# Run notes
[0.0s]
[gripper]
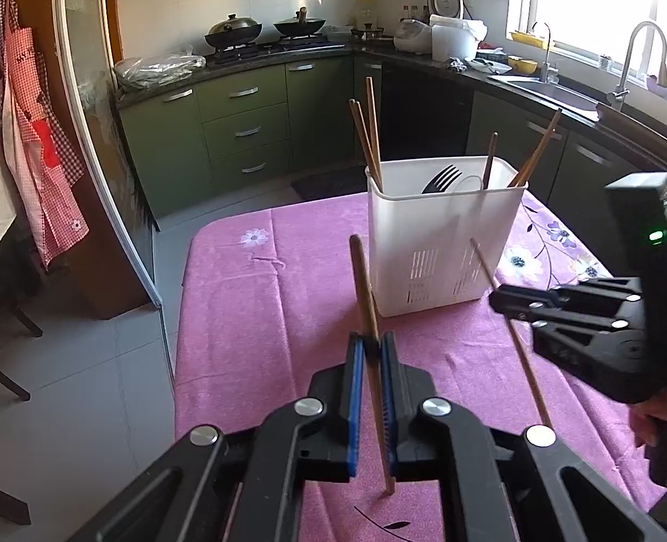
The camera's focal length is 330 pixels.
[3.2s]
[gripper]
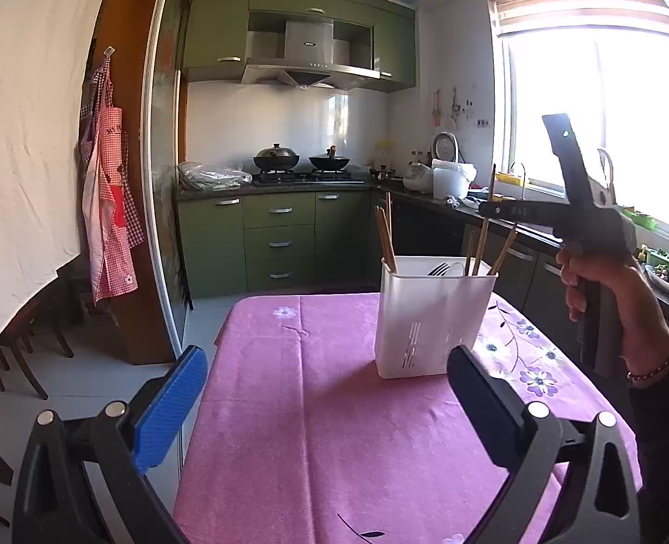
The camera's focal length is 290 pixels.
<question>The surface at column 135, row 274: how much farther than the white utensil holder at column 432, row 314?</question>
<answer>0.710 m</answer>
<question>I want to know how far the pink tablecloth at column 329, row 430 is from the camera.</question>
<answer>0.293 m</answer>
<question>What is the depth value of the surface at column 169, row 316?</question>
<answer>1.166 m</answer>
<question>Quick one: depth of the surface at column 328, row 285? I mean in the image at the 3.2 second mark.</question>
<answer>2.132 m</answer>
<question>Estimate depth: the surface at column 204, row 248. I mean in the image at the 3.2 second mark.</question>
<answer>1.691 m</answer>
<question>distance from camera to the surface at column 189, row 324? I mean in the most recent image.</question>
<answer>1.665 m</answer>
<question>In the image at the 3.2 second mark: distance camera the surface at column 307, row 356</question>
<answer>0.416 m</answer>
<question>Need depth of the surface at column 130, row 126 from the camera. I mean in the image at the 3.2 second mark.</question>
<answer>0.834 m</answer>
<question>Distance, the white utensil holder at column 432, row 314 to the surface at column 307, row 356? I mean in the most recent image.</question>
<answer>0.194 m</answer>
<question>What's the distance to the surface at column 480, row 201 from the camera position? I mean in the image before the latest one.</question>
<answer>0.260 m</answer>
